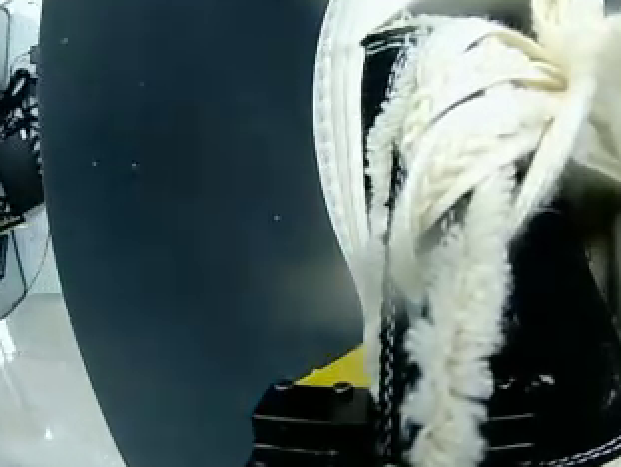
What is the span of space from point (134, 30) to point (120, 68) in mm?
37

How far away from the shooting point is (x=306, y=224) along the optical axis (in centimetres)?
39.8

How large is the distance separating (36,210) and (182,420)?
83.9cm

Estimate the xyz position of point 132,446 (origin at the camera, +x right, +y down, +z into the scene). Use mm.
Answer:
(-233, 263, 443)

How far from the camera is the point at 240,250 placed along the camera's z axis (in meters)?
0.40

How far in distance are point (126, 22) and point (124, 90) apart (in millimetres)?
65

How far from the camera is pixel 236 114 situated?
1.205 feet

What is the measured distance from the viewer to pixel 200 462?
17.93 inches

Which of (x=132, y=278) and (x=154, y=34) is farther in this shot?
(x=132, y=278)

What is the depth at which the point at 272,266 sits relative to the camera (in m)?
0.41

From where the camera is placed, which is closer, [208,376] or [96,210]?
[96,210]

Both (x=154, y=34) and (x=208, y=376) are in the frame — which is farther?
(x=208, y=376)

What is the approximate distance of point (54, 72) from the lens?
33.7 cm

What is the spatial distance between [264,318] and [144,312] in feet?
0.41

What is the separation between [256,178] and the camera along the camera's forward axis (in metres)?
0.38

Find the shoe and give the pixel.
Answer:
[556, 218]

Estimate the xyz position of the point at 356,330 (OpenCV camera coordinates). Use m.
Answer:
(0.045, 0.101, 0.431)

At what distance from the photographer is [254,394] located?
43.7 centimetres
